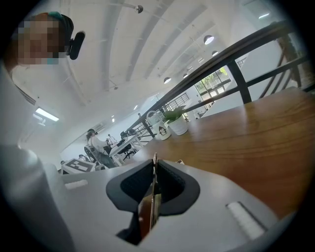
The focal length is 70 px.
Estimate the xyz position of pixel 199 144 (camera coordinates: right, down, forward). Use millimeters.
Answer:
(164, 80, 249)

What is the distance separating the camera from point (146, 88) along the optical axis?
176.83 inches

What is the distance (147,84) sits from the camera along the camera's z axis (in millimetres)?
4506

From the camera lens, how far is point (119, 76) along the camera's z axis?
3099 millimetres

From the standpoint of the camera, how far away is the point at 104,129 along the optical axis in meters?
3.50

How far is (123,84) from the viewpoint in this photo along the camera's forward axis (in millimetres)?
3790

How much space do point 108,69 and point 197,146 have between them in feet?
12.00

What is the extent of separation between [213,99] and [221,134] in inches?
14.18

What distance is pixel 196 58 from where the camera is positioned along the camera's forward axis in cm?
350.7

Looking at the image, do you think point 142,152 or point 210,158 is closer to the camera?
point 210,158

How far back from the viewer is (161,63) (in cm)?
379.6

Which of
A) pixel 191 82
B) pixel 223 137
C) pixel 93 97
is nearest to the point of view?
pixel 223 137

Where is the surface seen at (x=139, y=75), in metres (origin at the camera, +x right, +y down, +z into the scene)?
(-0.991, -2.923, 4.005)

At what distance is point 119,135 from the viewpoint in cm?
383.9

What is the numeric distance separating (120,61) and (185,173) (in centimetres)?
389.6

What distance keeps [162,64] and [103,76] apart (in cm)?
346.9

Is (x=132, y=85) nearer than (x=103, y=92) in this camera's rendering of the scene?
No
